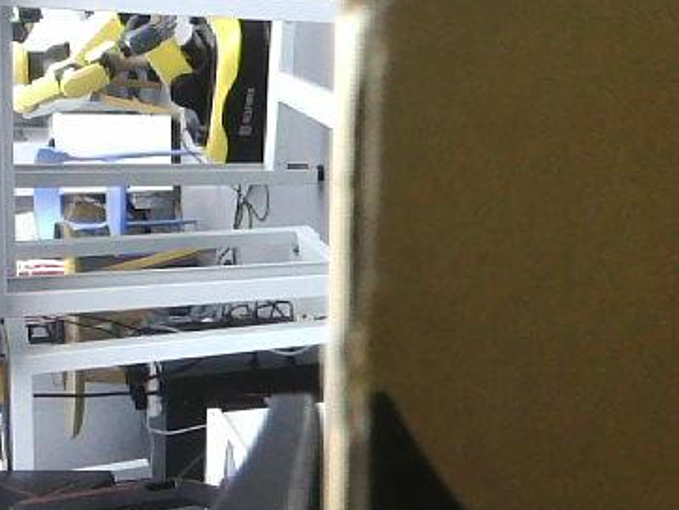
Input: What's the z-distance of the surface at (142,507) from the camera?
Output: 159.7 centimetres
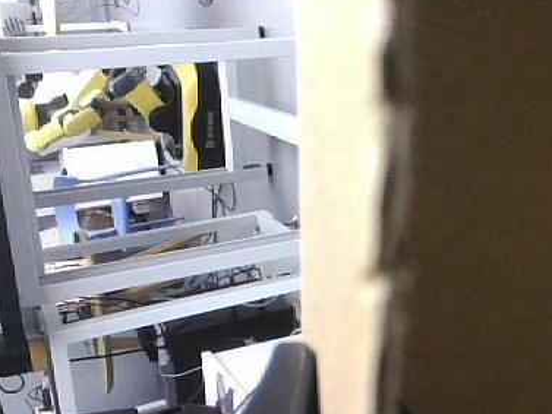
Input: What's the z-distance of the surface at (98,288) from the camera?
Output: 193.0 centimetres
